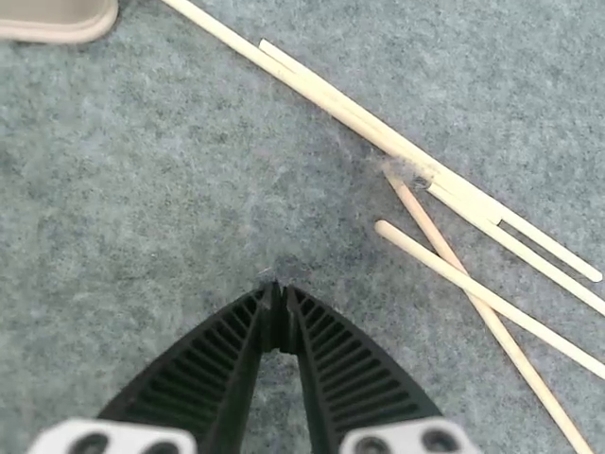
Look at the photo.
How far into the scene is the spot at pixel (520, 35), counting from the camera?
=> Approx. 0.244 meters
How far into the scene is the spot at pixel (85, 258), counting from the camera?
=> Approx. 0.146 meters
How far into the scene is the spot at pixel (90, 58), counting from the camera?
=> Approx. 0.164 meters
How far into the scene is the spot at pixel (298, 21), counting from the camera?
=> Approx. 0.197 meters
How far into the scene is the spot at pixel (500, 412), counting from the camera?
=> Approx. 0.181 meters
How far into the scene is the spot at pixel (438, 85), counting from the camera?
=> Approx. 0.214 meters
